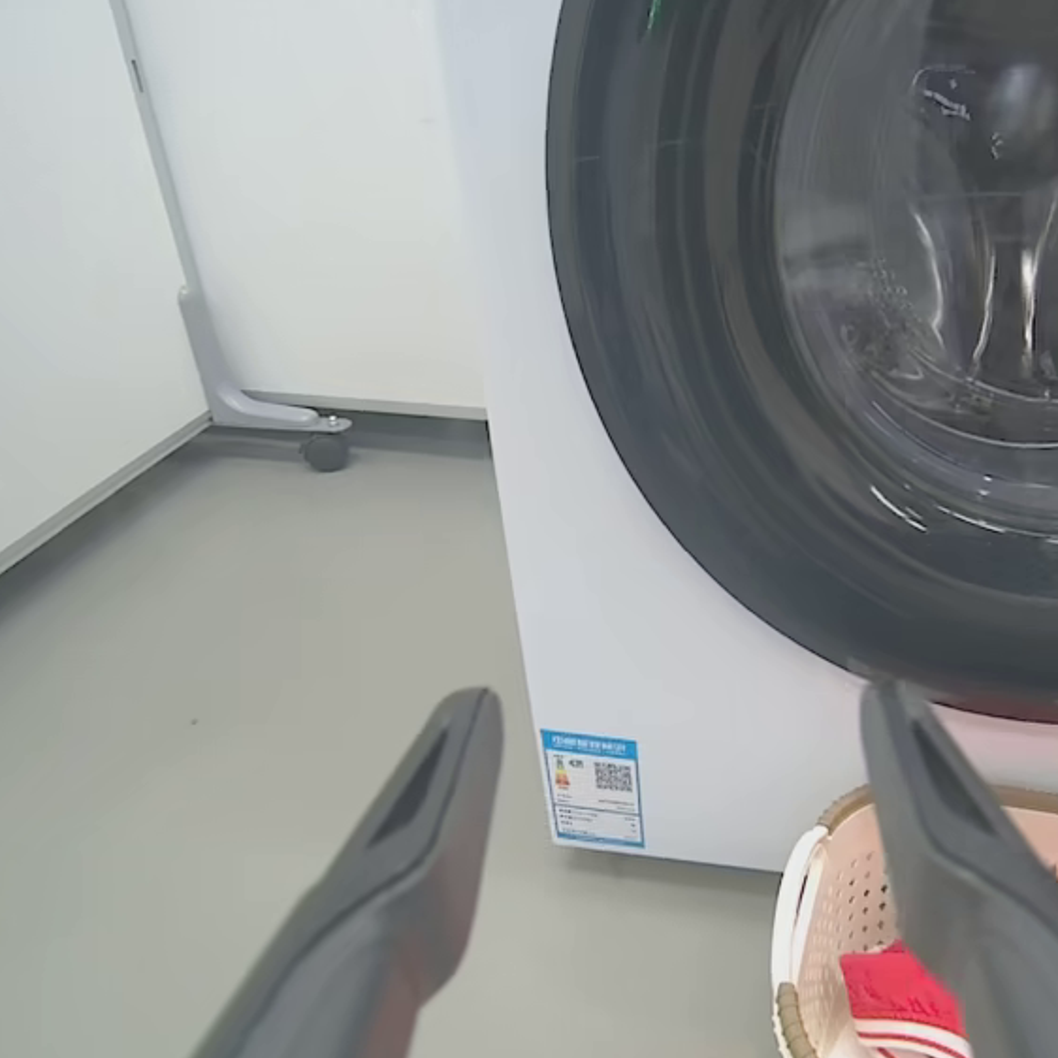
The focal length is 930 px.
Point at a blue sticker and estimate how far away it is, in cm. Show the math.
Location: (584, 761)
Edges: (546, 792), (638, 785)
Span in pixels = √((638 - 546)² + (792 - 785)²) = 92 px
Real span ≈ 6.3 cm
Depth = focal length × real span / span in pixels = 930 × 6.3 / 92 = 63.7 cm
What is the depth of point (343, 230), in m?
1.05
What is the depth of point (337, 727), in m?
0.78
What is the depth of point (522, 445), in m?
0.48
